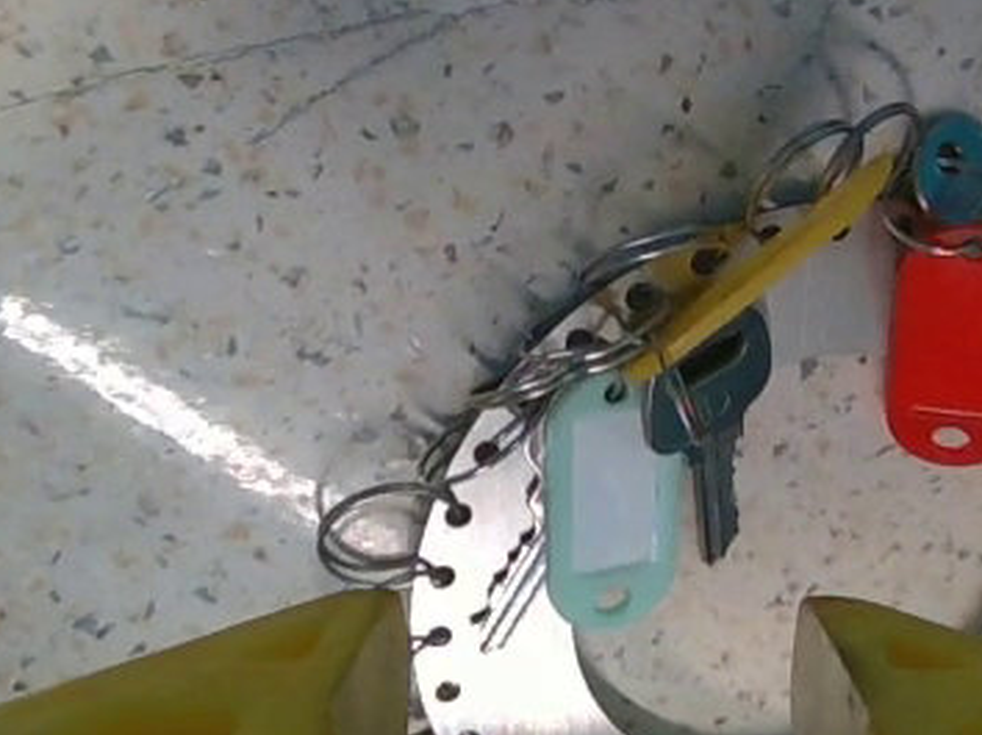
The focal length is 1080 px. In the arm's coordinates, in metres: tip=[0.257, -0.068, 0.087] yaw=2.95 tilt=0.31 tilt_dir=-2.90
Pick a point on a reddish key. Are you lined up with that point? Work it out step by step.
Reddish key: at (963, 328)
Where the gripper would land: (459, 311)
Gap right in the picture ≈ 0.077 m
Gap up in the picture ≈ -0.005 m
Picture right, in the arm's axes = (cos(yaw), sin(yaw)) = (cos(2.95), sin(2.95)) = (-0.982, 0.190)
Picture up, in the arm's axes = (-sin(yaw), cos(yaw)) = (-0.190, -0.982)
Move = gap right × picture right + gap up × picture up = 0.077 × (-0.982, 0.190) + (-0.005) × (-0.190, -0.982) = (-0.075, 0.020) m
Target = tip + move = (0.257, -0.068) + (-0.075, 0.020) = (0.182, -0.048) m
Distance to move = √((-0.075)² + 0.020²) = 0.078 m
Lined up (within 0.02 m)? 0.078 ≥ 0.02, so no
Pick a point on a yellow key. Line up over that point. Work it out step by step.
Yellow key: at (736, 287)
Where the gripper would land: (459, 311)
Gap right in the picture ≈ 0.037 m
Gap up in the picture ≈ 0.007 m
Picture right, in the arm's axes = (cos(yaw), sin(yaw)) = (cos(2.95), sin(2.95)) = (-0.982, 0.190)
Picture up, in the arm's axes = (-sin(yaw), cos(yaw)) = (-0.190, -0.982)
Move = gap right × picture right + gap up × picture up = 0.037 × (-0.982, 0.190) + 0.007 × (-0.190, -0.982) = (-0.038, 0.000) m
Target = tip + move = (0.257, -0.068) + (-0.038, 0.000) = (0.219, -0.068) m
Distance to move = √((-0.038)² + 0.000²) = 0.038 m
Already lined up (within 0.02 m)? 0.038 ≥ 0.02, so no
